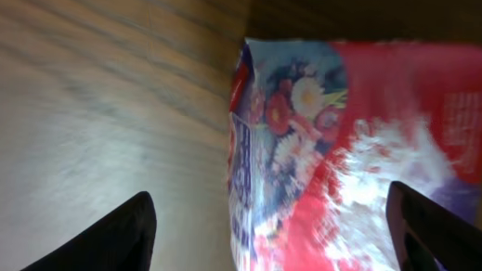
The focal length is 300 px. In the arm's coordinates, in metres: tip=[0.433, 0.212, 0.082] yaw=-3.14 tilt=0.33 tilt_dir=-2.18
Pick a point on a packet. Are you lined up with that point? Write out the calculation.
Packet: pixel (358, 141)
Where the gripper would land: (248, 176)
Error right in the picture ≈ 0.045 m
Error up in the picture ≈ 0.015 m
Picture right, in the arm's axes = (cos(yaw), sin(yaw)) = (cos(-3.14), sin(-3.14)) = (-1.000, -0.002)
Picture up, in the arm's axes = (-sin(yaw), cos(yaw)) = (0.002, -1.000)
Move = error right × picture right + error up × picture up = 0.045 × (-1.000, -0.002) + 0.015 × (0.002, -1.000) = (-0.045, -0.015) m
Goal = tip + move = (0.433, 0.212) + (-0.045, -0.015) = (0.388, 0.197) m
Length of the move = √((-0.045)² + (-0.015)²) = 0.047 m
Lined up (within 0.02 m)? 0.047 ≥ 0.02, so no
